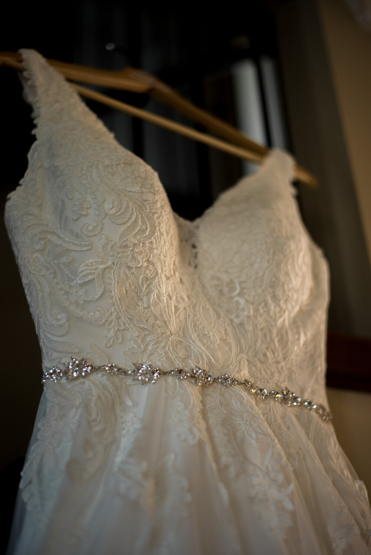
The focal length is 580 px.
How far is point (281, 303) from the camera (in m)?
0.73
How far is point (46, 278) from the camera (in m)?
0.60
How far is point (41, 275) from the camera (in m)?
0.60
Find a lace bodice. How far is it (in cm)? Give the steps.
Position in the image: (161, 256)
Edges: (25, 178), (322, 350)
Size in pixels = sqrt((322 - 25)^2 + (350 - 178)^2) = 343 px
Real size: about 39.0 cm
Distance from the camera = focal length * real size / size in pixels = 580 * 39.0 / 343 = 65.9 cm
